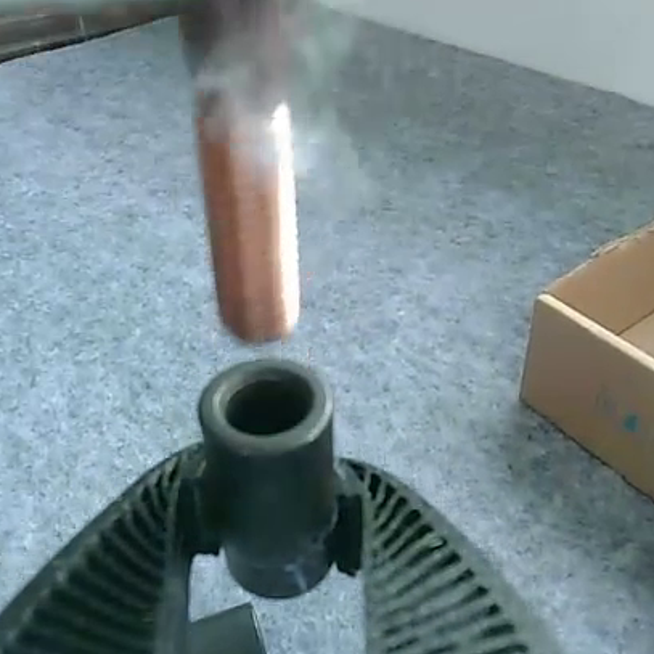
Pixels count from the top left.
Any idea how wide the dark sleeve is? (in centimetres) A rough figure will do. About 2 centimetres
